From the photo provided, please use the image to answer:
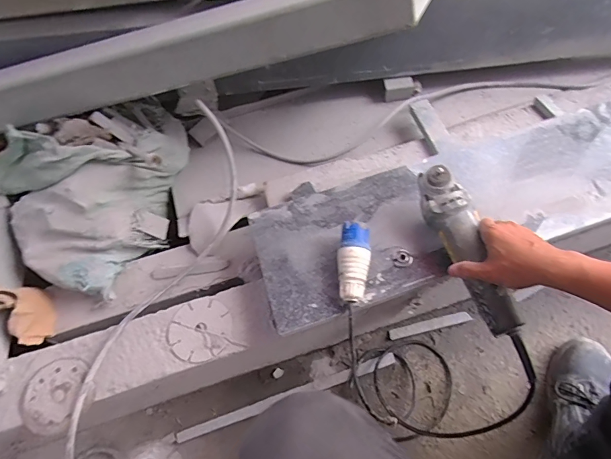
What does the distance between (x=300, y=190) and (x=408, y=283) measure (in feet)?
0.851

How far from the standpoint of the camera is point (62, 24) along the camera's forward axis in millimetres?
784

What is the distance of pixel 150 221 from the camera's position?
0.760 m

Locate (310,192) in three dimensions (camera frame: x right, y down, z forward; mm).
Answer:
(11, -67, 700)

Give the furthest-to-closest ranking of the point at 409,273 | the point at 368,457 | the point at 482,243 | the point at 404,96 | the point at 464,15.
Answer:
the point at 404,96 > the point at 464,15 > the point at 409,273 > the point at 482,243 > the point at 368,457

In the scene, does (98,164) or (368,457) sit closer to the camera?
(368,457)

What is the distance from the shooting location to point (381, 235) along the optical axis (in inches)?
24.28

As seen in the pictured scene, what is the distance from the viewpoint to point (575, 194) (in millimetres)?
609

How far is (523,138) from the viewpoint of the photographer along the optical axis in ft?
2.258

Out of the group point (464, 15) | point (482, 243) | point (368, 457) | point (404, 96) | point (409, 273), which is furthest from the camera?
point (404, 96)

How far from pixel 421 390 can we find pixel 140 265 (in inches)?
23.61

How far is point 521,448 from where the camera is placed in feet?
2.212

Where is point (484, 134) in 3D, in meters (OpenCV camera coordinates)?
(0.357, -0.190, 0.741)

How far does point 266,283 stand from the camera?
604 millimetres

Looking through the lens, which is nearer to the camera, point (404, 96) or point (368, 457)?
point (368, 457)

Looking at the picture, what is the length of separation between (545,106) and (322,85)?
1.523 feet

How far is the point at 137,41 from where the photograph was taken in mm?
666

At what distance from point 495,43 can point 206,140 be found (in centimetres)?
62.8

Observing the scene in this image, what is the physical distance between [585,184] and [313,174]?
0.477m

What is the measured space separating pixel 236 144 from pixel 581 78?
0.797 m

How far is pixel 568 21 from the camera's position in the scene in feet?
2.369

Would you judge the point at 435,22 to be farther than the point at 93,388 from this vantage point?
Yes

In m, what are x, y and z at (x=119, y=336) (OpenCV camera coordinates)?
(-0.300, 0.174, 0.646)
